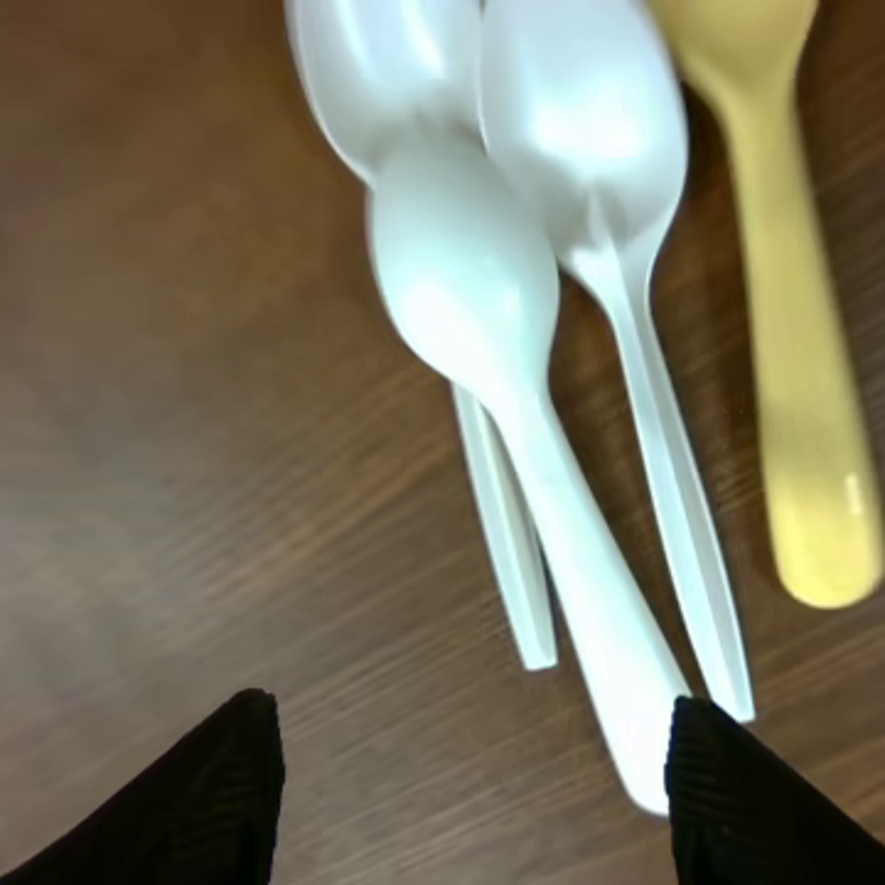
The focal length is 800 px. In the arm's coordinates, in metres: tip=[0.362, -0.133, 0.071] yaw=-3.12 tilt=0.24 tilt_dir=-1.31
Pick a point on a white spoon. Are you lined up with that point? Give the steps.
White spoon: pixel (581, 94)
Going straight down, the gripper lands at: (496, 523)
Gap right in the picture ≈ 0.016 m
Gap up in the picture ≈ 0.089 m
Picture right, in the arm's axes = (cos(yaw), sin(yaw)) = (cos(-3.12), sin(-3.12)) = (-1.000, -0.022)
Picture up, in the arm's axes = (-sin(yaw), cos(yaw)) = (0.022, -1.000)
Move = gap right · picture right + gap up · picture up = 0.016 · (-1.000, -0.022) + 0.089 · (0.022, -1.000) = (-0.014, -0.089) m
Target = tip + move = (0.362, -0.133) + (-0.014, -0.089) = (0.348, -0.222) m
Length of the move = √((-0.014)² + (-0.089)²) = 0.090 m
Lined up (within 0.02 m)? 0.090 ≥ 0.02, so no
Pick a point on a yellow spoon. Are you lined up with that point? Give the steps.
Yellow spoon: pixel (738, 38)
Going straight down, the gripper lands at: (496, 523)
Gap right in the picture ≈ 0.046 m
Gap up in the picture ≈ 0.099 m
Picture right, in the arm's axes = (cos(yaw), sin(yaw)) = (cos(-3.12), sin(-3.12)) = (-1.000, -0.022)
Picture up, in the arm's axes = (-sin(yaw), cos(yaw)) = (0.022, -1.000)
Move = gap right · picture right + gap up · picture up = 0.046 · (-1.000, -0.022) + 0.099 · (0.022, -1.000) = (-0.044, -0.100) m
Target = tip + move = (0.362, -0.133) + (-0.044, -0.100) = (0.318, -0.233) m
Length of the move = √((-0.044)² + (-0.100)²) = 0.109 m
Lined up (within 0.02 m)? 0.109 ≥ 0.02, so no
